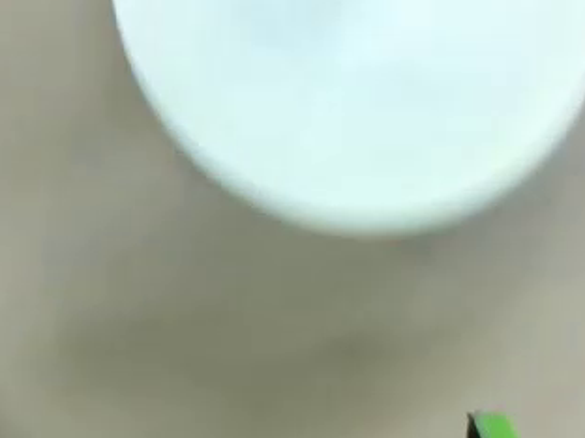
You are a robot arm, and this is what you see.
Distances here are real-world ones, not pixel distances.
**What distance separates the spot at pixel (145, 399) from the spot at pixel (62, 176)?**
7.3 centimetres.

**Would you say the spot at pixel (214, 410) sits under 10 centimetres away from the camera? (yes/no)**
No.

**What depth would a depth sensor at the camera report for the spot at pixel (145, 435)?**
20.4 centimetres.

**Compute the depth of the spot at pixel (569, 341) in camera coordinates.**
22.7 centimetres.

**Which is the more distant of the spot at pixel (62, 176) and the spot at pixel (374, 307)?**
The spot at pixel (374, 307).

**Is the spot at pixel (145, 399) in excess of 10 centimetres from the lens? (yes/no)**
Yes.

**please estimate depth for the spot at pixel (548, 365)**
22.8 centimetres.

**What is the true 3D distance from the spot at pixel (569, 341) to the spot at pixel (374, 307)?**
7.7 centimetres.

